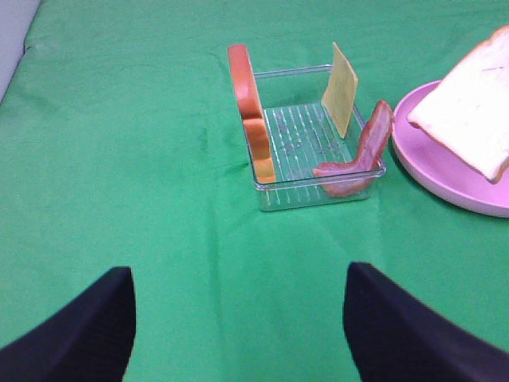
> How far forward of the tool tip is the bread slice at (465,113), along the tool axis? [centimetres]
30.6 centimetres.
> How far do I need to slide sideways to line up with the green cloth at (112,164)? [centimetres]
Left 14.5 centimetres.
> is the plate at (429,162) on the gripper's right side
Yes.
